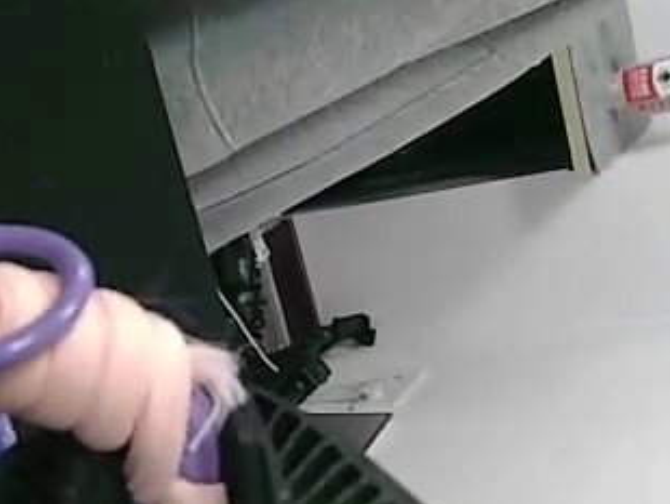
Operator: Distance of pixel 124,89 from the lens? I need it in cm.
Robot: approx. 50.9 cm
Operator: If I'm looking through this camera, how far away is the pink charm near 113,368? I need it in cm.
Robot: approx. 11.4 cm
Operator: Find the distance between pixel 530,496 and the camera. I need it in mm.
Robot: approx. 1260 mm
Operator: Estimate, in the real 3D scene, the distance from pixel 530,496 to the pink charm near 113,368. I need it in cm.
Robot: approx. 121.6 cm
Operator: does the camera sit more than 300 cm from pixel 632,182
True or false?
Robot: false
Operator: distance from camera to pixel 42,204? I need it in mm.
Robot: approx. 437 mm
